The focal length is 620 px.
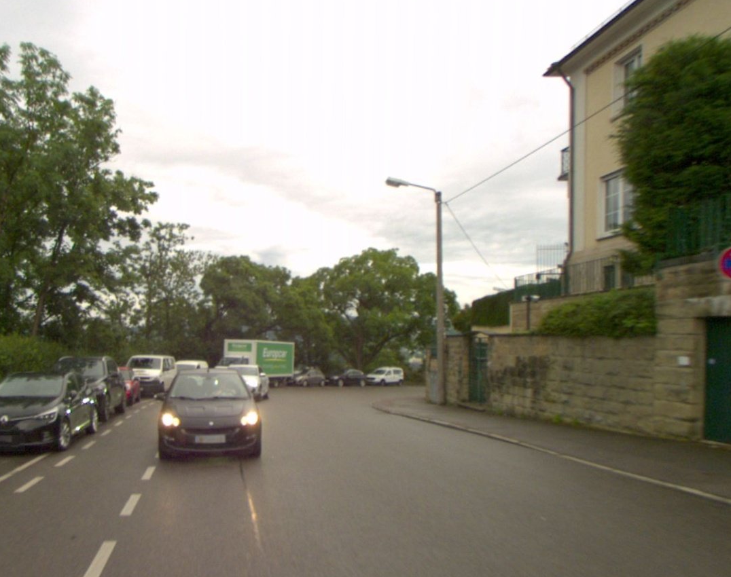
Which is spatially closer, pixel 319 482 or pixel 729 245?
pixel 319 482

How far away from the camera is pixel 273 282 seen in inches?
1981

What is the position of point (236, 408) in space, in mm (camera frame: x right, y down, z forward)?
(-2262, 2011, 10094)

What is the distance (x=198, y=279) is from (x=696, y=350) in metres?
33.6

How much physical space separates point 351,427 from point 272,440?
3.71 metres

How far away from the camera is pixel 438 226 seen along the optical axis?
2445cm

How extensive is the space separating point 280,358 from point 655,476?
3645 centimetres

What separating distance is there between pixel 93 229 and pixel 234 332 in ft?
78.3

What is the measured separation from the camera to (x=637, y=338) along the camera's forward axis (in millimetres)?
13671

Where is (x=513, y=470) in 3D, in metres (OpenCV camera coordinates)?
(2.17, 2.85, 10.10)

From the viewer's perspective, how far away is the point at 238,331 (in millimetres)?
47861

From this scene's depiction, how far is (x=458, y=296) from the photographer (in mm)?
66959

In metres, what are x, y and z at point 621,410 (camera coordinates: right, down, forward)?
(5.01, 2.58, 14.00)

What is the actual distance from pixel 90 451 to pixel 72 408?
91 cm

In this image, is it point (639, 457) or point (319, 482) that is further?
point (639, 457)

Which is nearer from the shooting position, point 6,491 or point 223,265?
point 6,491

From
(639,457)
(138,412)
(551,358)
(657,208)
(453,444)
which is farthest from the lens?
(138,412)

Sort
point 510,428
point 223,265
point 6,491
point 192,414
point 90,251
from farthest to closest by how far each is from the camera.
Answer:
point 223,265
point 90,251
point 510,428
point 192,414
point 6,491

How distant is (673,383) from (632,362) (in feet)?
4.09

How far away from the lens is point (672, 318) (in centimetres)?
1279

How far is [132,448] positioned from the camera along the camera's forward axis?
11131 millimetres

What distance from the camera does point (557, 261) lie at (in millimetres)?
24891

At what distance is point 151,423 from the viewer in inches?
616
